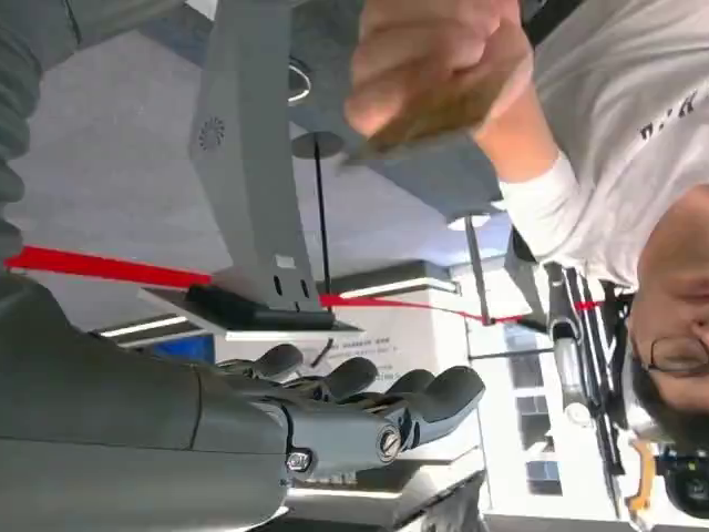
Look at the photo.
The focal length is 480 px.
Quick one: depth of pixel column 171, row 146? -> approximately 2.346m
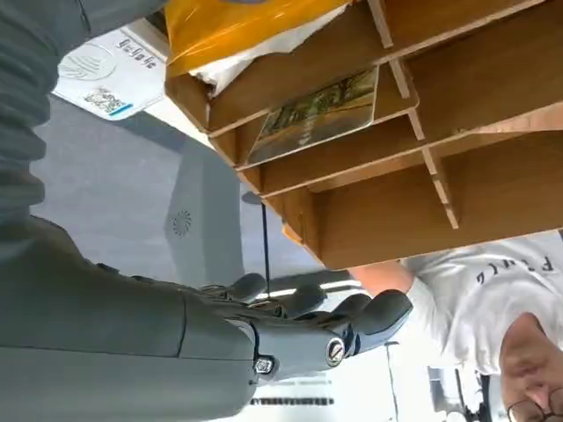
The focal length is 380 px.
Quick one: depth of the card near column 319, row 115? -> approximately 0.151m
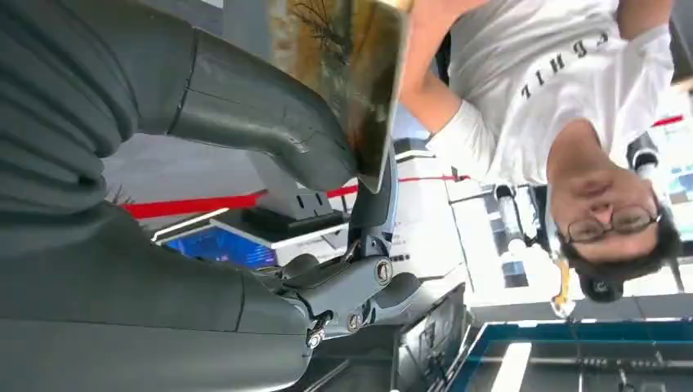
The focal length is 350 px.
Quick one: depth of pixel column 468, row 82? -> approximately 0.812m
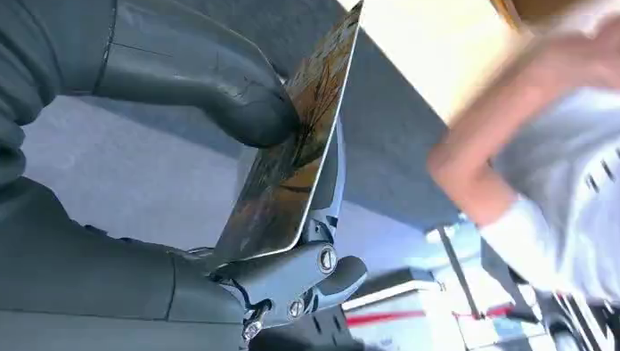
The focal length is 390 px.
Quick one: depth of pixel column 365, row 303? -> approximately 5.840m
